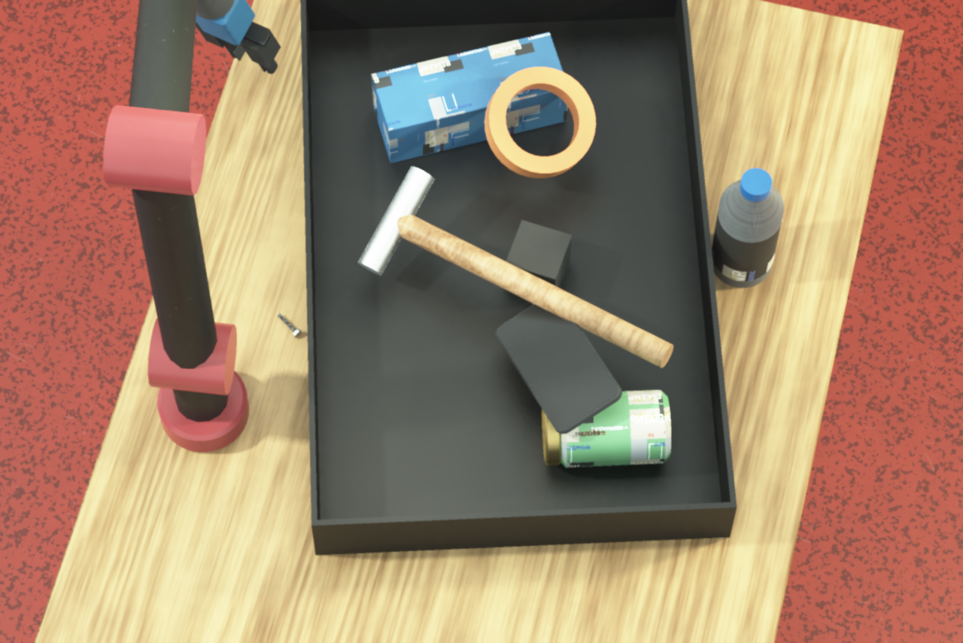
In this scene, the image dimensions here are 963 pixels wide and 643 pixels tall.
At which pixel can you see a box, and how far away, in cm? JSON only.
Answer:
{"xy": [461, 97], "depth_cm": 272.2}

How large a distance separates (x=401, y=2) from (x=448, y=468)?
1.687 ft

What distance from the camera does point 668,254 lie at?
2717mm

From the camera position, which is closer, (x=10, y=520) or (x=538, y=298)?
(x=538, y=298)

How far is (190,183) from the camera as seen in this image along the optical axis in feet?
7.164

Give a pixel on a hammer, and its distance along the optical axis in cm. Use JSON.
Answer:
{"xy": [497, 271], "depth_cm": 261.9}

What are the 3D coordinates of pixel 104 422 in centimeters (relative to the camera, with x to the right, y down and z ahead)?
(-50.5, 13.5, 358.4)

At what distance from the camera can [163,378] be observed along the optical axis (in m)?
2.501

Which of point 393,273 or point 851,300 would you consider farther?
point 851,300

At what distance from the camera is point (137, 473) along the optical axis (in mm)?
2610

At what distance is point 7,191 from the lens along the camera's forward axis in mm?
3742

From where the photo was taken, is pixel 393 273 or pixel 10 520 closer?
pixel 393 273

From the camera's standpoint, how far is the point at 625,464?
2583 millimetres

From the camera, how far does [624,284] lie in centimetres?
270.2

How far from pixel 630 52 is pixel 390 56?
253mm

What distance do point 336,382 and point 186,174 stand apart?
516 millimetres

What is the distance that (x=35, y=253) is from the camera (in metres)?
3.698

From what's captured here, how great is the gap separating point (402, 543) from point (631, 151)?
0.500 metres

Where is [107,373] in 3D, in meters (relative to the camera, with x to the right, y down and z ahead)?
(-0.506, 0.070, 3.616)
